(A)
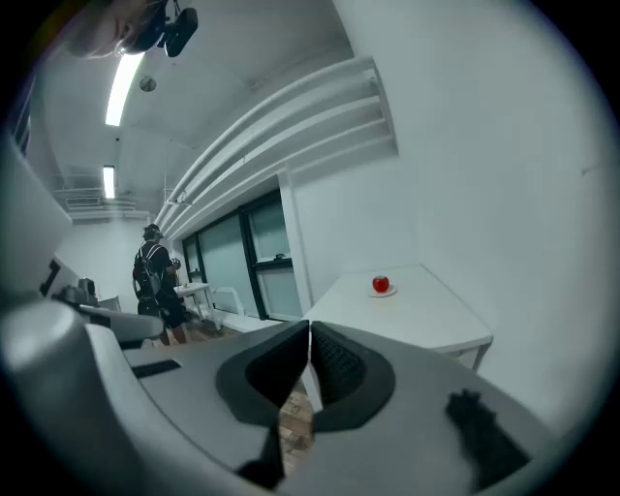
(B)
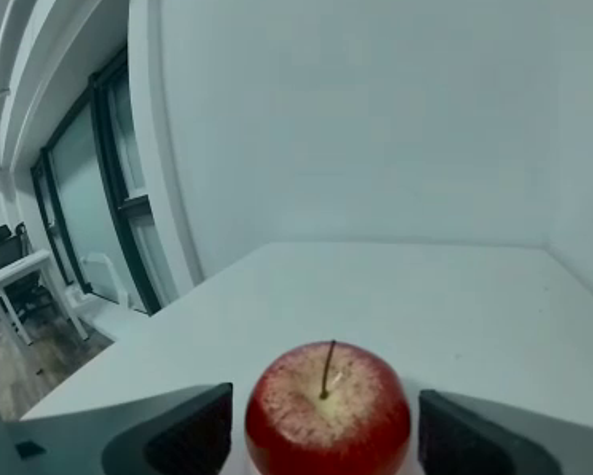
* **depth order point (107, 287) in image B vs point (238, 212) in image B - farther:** point (107, 287) in image B
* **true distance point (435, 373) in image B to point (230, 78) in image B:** 27 in
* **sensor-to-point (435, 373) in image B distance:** 7 in
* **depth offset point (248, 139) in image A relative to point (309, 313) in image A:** 18 in
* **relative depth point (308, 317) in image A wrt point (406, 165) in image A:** -9 in
